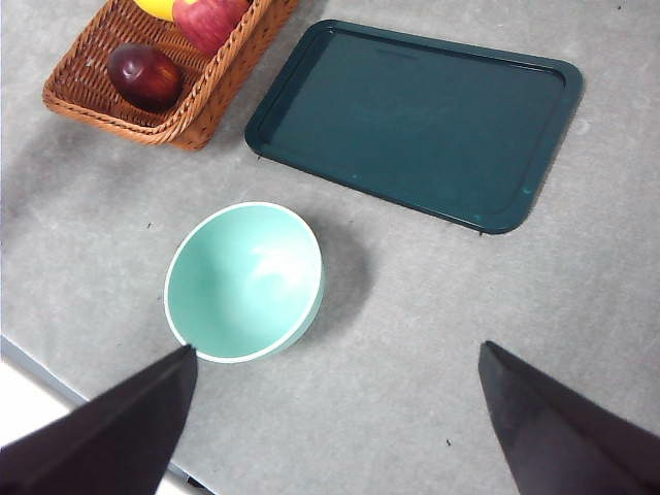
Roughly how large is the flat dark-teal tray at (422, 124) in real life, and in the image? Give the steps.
True span ≈ 27.1 cm
Edges: (283, 65), (555, 158)
Span in the image = √((555 − 283)² + (158 − 65)²) = 287 px
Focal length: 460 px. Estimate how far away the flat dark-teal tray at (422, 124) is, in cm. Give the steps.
Distance = focal length × true span ÷ span in the image = 460 × 27.1 ÷ 287 = 43.4 cm
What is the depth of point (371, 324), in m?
0.349
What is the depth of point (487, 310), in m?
0.331
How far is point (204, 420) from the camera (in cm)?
35.3
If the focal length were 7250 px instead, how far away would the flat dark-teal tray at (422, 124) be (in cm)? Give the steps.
Distance = focal length × true span ÷ span in the image = 7250 × 27.1 ÷ 287 = 684.6 cm
